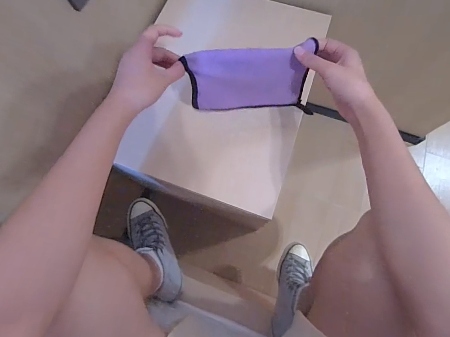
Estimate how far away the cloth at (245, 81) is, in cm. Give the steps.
Endpoints: (185, 70), (308, 68)
Real size ≈ 19.9 cm
Apparent size = √((308 - 185)² + (70 - 68)²) = 123 px
Focal length ≈ 280 px
Depth = focal length × real size / apparent size = 280 × 19.9 / 123 = 45.3 cm
